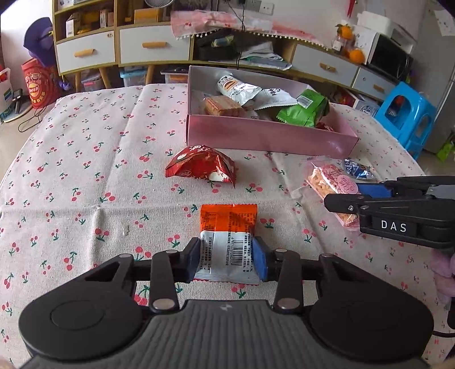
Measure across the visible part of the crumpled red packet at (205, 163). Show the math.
Physical size ≈ 6.6 cm
Opposite edges: (171, 159), (234, 167)
Size in pixels = sqrt((234 - 171)^2 + (167 - 159)^2) = 64 px
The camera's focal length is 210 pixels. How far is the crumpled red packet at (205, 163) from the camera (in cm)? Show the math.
Depth = focal length * physical size / size in pixels = 210 * 6.6 / 64 = 21.7 cm
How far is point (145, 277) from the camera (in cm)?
9.0
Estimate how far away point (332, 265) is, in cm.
8.4
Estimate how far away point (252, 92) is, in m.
0.255
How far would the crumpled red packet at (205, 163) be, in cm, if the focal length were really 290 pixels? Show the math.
Depth = focal length * physical size / size in pixels = 290 * 6.6 / 64 = 29.9 cm
